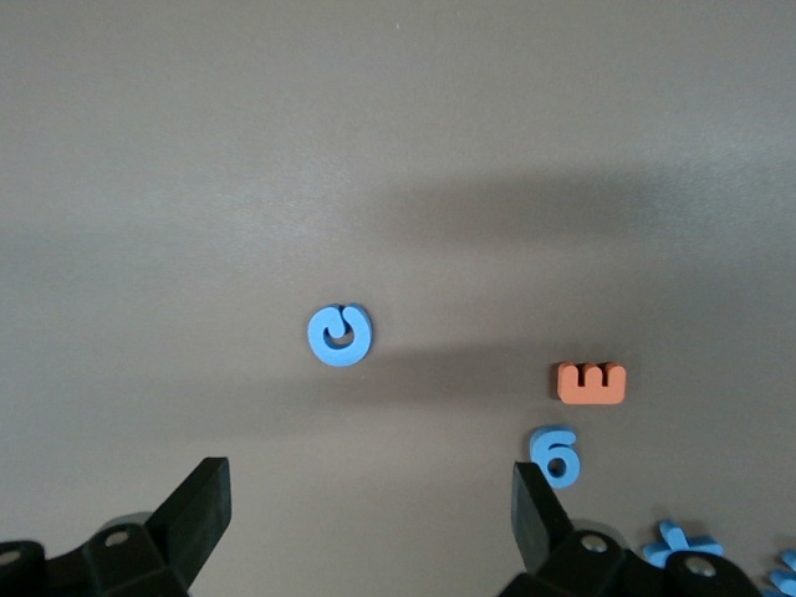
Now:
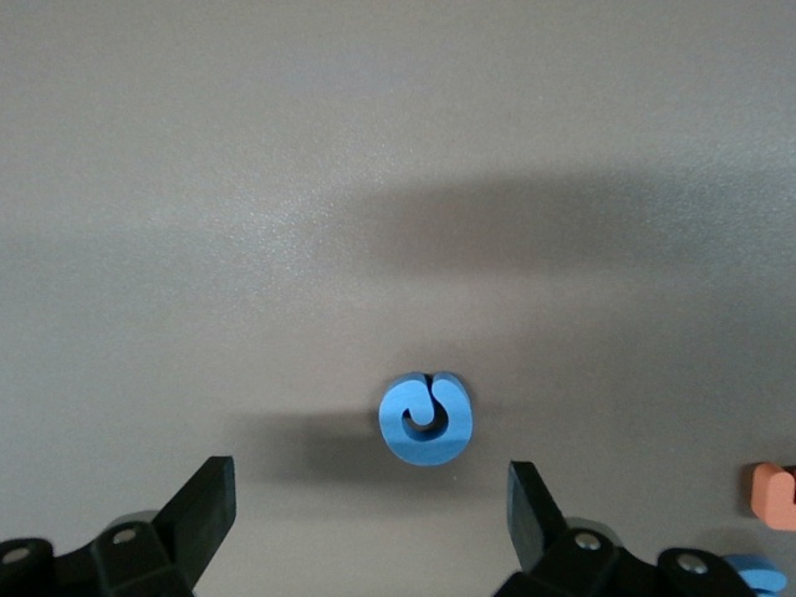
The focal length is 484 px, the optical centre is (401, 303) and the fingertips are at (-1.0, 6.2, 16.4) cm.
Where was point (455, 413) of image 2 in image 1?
[359, 330]
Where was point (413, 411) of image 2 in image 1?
[330, 329]
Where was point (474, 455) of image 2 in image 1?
[374, 360]
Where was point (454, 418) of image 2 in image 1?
[358, 333]
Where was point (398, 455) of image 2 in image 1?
[321, 359]
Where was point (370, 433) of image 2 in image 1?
[301, 345]
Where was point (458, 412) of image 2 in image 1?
[360, 329]
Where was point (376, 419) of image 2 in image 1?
[306, 335]
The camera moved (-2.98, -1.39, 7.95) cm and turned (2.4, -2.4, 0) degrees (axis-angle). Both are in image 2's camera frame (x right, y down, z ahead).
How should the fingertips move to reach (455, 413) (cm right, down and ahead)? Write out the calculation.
Match in image 1: (359, 330)
Lens distortion: small
With the camera's turn undone = (359, 330) rotated by (-2.4, 2.4, 0) degrees = (379, 350)
Parallax in x = 379 − 455 = -76 px
Pixels from centre = 379 − 401 = -22 px
Depth = (focal length × move right − pixels from centre × move ahead) / parallax = (484 × (-2.98) − (-22) × 7.95) / (-76) = (-1442.32 − (-174.9)) / (-76) = -1267.42 / (-76) = 16.7 cm
Right of the camera = (x − centre x) × depth / focal length = (455 − 401) × 16.7 / 484 = 1.9 cm
Down from the camera = (y − centre y) × depth / focal length = (413 − 303) × 16.7 / 484 = 3.8 cm
From the fingertips = (right, down, depth) − fingertips = (1.9, 3.8, 16.7) − (-1.0, 6.2, 16.4) = (2.9, -2.4, 0.3) cm
Between the fingers? no
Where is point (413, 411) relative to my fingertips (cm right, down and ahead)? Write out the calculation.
Match in image 1: (330, 329)
Lens distortion: small
With the camera's turn undone = (330, 329) rotated by (-2.4, 2.4, 0) degrees = (350, 349)
Parallax in x = 350 − 413 = -63 px
Pixels from centre = 350 − 401 = -51 px
Depth = (focal length × move right − pixels from centre × move ahead) / parallax = (484 × (-2.98) − (-51) × 7.95) / (-63) = (-1442.32 − (-405.45)) / (-63) = -1036.87 / (-63) = 16.5 cm
Right of the camera = (x − centre x) × depth / focal length = (413 − 401) × 16.5 / 484 = 0.4 cm
Down from the camera = (y − centre y) × depth / focal length = (411 − 303) × 16.5 / 484 = 3.7 cm
From the fingertips = (right, down, depth) − fingertips = (0.4, 3.7, 16.5) − (-1.0, 6.2, 16.4) = (1.4, -2.5, 0.1) cm
Between the fingers? no
